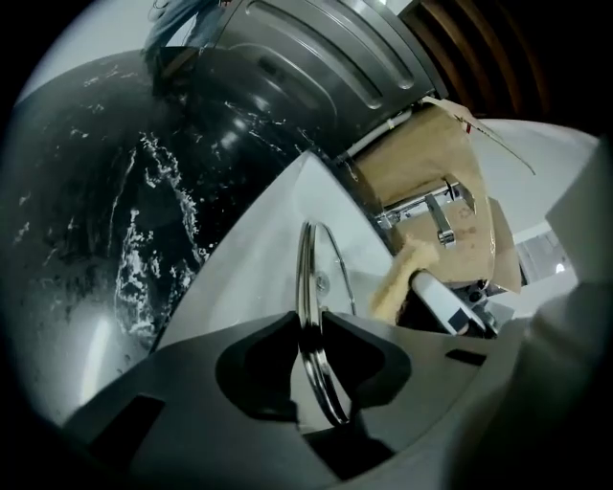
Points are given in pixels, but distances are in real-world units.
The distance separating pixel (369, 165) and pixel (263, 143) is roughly 34.7 cm.
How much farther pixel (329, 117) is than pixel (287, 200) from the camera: 5.8 cm.
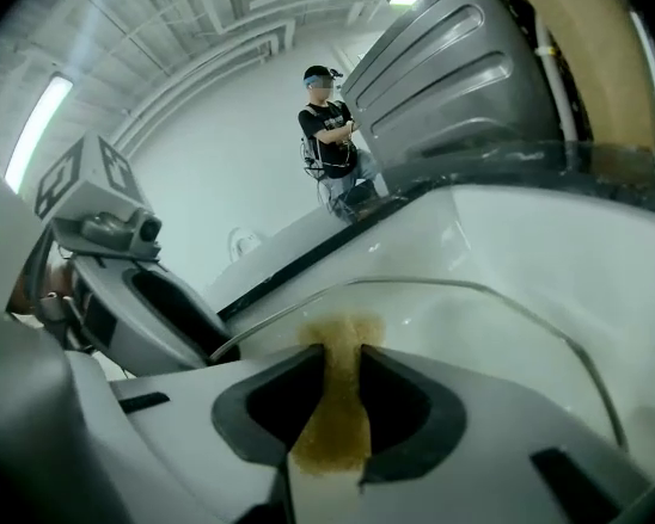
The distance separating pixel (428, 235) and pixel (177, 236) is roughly 252.8 cm.
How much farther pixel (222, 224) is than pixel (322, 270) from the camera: 169.6 cm.
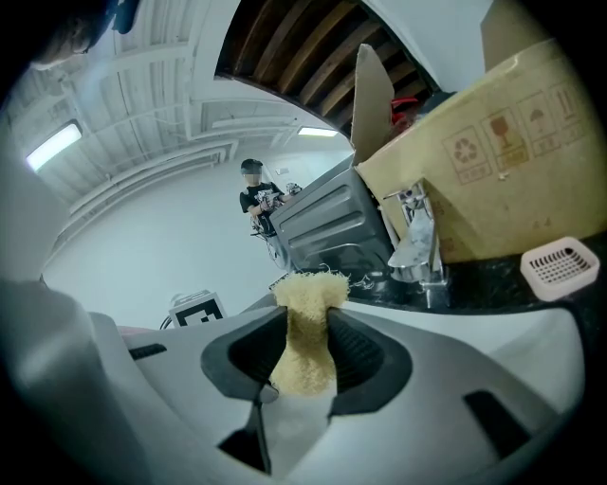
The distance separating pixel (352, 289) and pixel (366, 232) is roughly 21.9 cm.
